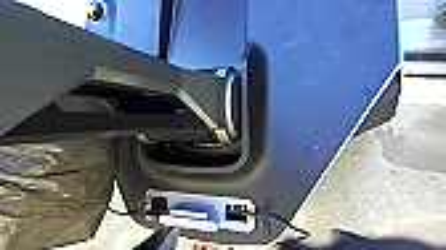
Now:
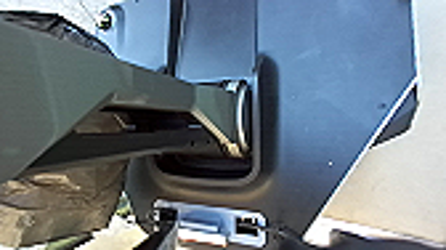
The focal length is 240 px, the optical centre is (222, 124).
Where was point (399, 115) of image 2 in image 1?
[383, 101]
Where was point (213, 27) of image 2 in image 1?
[204, 19]
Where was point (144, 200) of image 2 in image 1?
[136, 192]
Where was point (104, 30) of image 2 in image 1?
[96, 21]
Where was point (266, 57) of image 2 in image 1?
[256, 46]
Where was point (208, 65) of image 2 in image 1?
[199, 55]
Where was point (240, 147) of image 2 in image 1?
[229, 134]
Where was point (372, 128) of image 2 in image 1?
[357, 115]
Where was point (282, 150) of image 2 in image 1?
[271, 136]
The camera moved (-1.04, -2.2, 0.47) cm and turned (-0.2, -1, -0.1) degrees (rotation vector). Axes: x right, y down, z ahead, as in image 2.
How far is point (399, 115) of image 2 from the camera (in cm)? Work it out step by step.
In image 1: (383, 101)
Lens distortion: small
With the camera's turn undone = (383, 101) rotated by (0.2, 1, 0.1) degrees = (389, 100)
Disparity in y = 100 − 115 = -15 px
Pixels from centre = 100 − 124 = -24 px
Depth = (focal length × move down − pixels from centre × move ahead) ÷ disparity = (240 × (-2.2) − (-24) × 0.47) ÷ (-15) = (-528 − (-11.28)) ÷ (-15) = -516.72 ÷ (-15) = 34.4 cm
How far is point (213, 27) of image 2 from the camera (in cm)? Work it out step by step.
In image 1: (204, 19)
Lens distortion: small
With the camera's turn undone = (204, 19) rotated by (0.2, 1, 0.1) degrees = (208, 18)
Disparity in y = 18 − 27 = -9 px, too small to triangulate
Depth ≈ 49.9 cm
